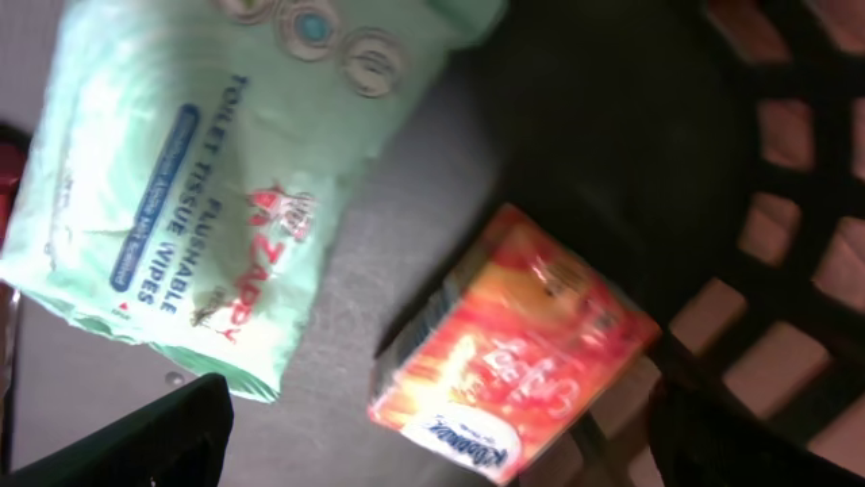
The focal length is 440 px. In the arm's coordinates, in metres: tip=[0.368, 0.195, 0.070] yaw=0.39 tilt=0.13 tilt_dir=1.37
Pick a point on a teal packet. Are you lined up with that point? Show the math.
Teal packet: at (230, 103)
Going straight down, the gripper lands at: (423, 301)
Error right in the picture ~ -0.046 m
Error up in the picture ~ 0.060 m
Picture right, in the arm's axes = (cos(yaw), sin(yaw)) = (cos(0.39), sin(0.39)) = (0.925, 0.380)
Picture up, in the arm's axes = (-sin(yaw), cos(yaw)) = (-0.380, 0.925)
Move = error right * picture right + error up * picture up = -0.046 * (0.925, 0.380) + 0.060 * (-0.380, 0.925) = (-0.065, 0.038) m
New position = tip + move = (0.368, 0.195) + (-0.065, 0.038) = (0.303, 0.233) m
Length of the move = sqrt((-0.065)**2 + 0.038**2) = 0.075 m
Lined up (within 0.02 m)? 0.075 >= 0.02, so no
